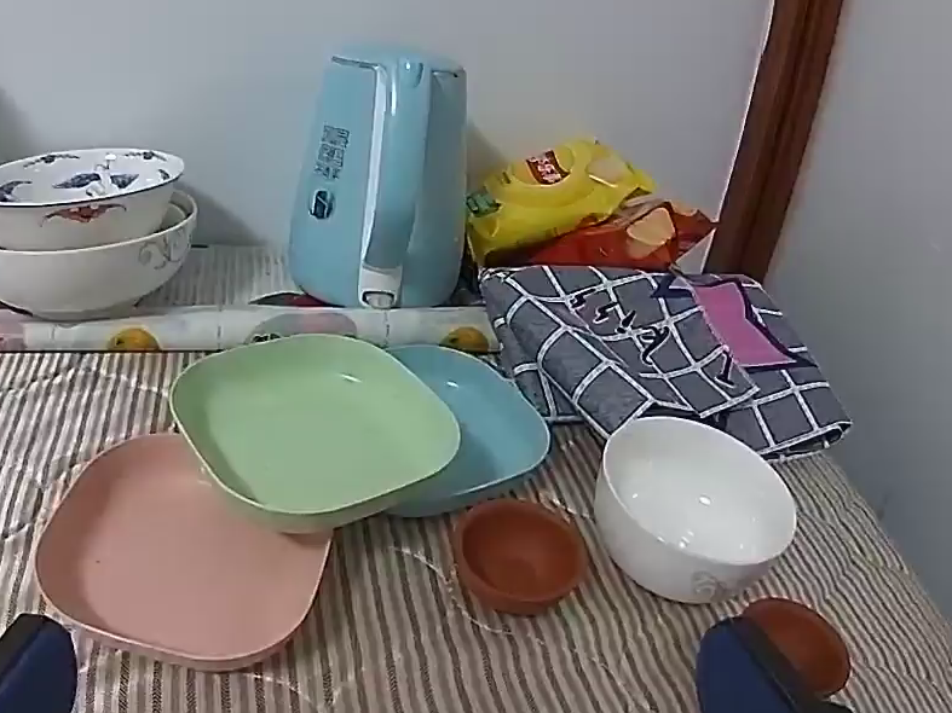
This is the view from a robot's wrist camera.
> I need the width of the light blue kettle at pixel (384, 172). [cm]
12.8 cm
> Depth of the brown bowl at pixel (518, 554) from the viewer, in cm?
39.9 cm
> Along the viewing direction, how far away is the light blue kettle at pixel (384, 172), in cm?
47.7 cm
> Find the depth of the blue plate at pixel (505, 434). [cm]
47.8 cm
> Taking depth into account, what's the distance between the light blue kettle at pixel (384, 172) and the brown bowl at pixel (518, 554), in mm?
260 mm
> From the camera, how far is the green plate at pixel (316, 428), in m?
0.429 m
